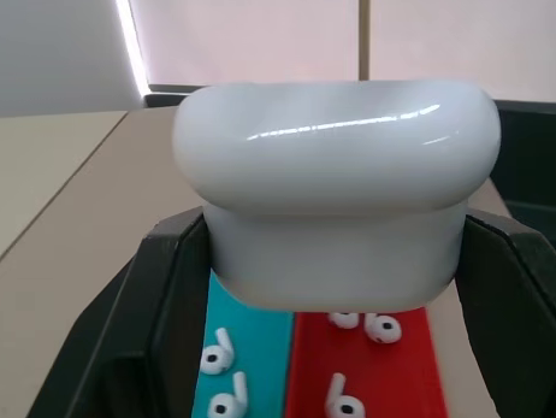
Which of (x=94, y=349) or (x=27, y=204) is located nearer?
(x=94, y=349)

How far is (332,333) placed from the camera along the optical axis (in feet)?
0.888

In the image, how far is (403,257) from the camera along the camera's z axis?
0.086 m

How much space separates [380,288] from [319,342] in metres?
0.183

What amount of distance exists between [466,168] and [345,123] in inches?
0.77

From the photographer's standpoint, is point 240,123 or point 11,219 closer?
point 240,123

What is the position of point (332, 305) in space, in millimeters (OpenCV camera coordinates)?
(11, 19, 95)

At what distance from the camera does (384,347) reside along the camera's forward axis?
0.260m

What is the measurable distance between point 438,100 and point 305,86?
22 mm

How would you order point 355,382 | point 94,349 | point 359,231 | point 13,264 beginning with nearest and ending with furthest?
point 94,349 < point 359,231 < point 355,382 < point 13,264

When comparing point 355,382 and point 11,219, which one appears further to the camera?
point 11,219

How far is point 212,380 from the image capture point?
24.5 cm

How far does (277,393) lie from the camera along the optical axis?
0.235m

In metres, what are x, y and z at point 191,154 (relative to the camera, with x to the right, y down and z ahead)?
(-0.014, -0.009, 0.078)

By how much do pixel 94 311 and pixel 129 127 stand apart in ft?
1.872

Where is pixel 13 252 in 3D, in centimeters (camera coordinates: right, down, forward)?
(-21.0, 3.5, 37.9)

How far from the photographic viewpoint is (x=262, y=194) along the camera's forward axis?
0.254ft

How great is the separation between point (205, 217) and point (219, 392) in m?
0.171

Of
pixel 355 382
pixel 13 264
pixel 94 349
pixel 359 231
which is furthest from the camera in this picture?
pixel 13 264

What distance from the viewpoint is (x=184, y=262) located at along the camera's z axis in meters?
0.081

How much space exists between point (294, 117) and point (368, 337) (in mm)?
215

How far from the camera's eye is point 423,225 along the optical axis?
83mm

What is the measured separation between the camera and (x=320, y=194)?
7.6cm
